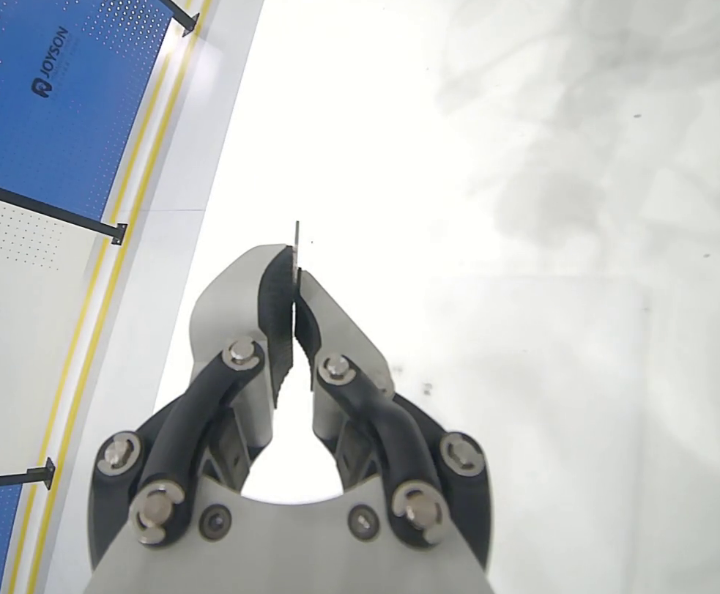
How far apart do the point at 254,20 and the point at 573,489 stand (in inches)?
83.65

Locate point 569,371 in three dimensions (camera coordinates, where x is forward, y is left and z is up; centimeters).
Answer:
(23.3, -12.6, -4.5)

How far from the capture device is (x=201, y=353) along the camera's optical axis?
9.1 centimetres

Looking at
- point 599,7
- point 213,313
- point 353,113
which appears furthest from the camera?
point 353,113

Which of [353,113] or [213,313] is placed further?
[353,113]

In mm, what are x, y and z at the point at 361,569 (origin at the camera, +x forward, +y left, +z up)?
(54, 0, -41)

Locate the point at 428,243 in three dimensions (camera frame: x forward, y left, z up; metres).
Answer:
(0.293, -0.055, 0.043)

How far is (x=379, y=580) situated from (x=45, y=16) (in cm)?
238.8

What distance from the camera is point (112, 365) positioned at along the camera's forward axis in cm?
157.0

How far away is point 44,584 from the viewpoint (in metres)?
1.526

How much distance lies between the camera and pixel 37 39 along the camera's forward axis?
1290 millimetres

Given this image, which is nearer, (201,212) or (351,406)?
(351,406)

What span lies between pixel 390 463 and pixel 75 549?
2.267 meters

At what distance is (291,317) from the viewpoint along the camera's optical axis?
120mm

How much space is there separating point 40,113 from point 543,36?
6.950 ft

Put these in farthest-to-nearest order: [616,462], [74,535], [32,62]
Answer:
[74,535], [32,62], [616,462]

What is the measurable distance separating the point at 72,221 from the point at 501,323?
2.122 m

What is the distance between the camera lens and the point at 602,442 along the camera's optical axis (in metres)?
0.219

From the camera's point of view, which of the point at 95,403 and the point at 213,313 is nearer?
the point at 213,313

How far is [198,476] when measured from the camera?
0.205 ft

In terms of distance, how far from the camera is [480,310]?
0.264 meters

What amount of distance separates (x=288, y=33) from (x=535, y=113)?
0.362 meters

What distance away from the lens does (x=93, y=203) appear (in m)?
1.663
